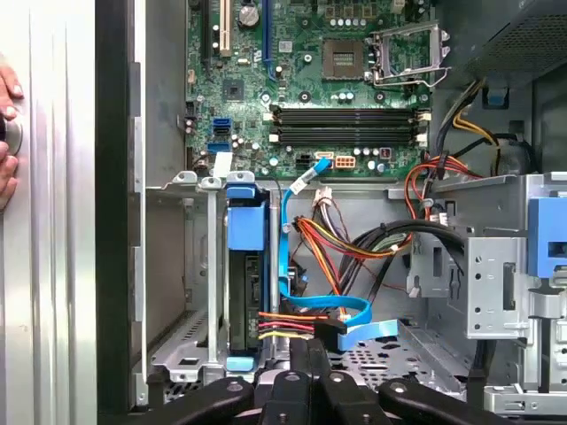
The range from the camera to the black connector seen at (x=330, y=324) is 0.167 m.
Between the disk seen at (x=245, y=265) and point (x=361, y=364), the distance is 0.125 m.
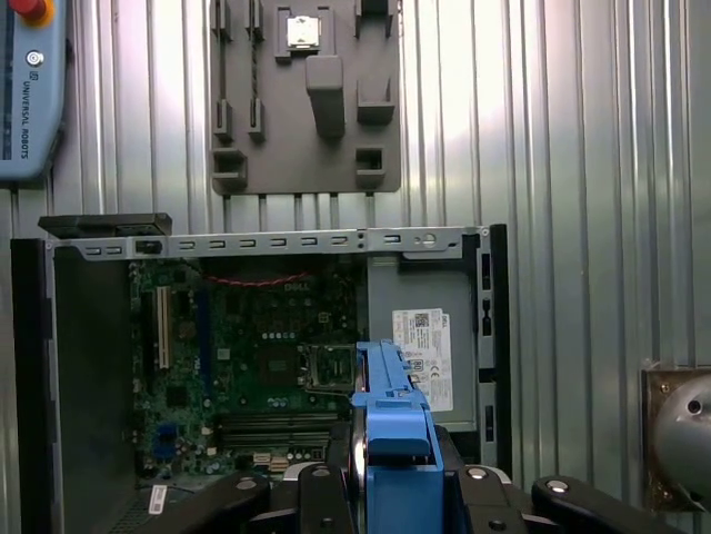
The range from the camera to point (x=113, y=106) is 0.482 m.
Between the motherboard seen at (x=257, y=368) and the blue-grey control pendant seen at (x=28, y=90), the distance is 0.371 m.
